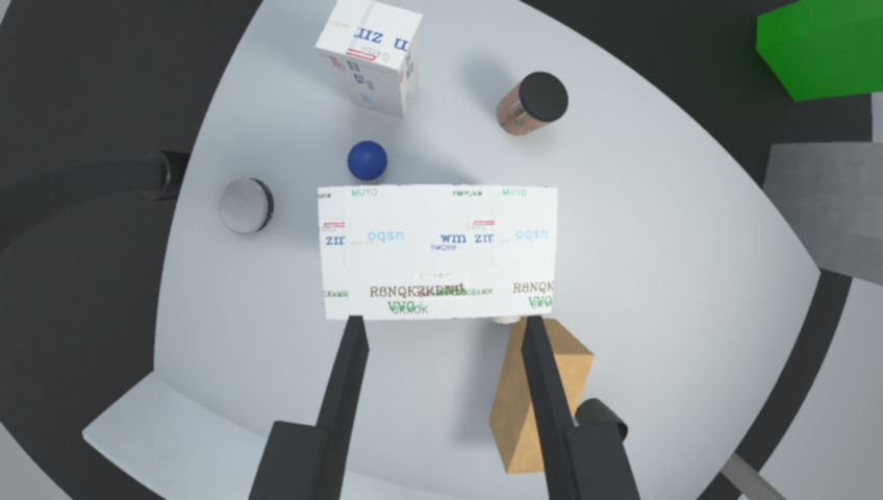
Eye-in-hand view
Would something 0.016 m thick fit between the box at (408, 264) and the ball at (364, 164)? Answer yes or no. no
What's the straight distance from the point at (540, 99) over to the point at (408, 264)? 0.264 m
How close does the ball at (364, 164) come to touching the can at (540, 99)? 0.172 m
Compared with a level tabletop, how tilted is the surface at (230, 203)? 0 degrees
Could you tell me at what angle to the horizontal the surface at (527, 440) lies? 0 degrees
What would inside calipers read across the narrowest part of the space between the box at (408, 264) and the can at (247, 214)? 0.142 m
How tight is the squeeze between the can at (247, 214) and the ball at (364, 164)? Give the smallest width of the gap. 0.130 m
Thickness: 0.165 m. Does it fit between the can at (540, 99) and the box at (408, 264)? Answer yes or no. no
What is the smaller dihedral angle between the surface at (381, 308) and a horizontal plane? 0 degrees
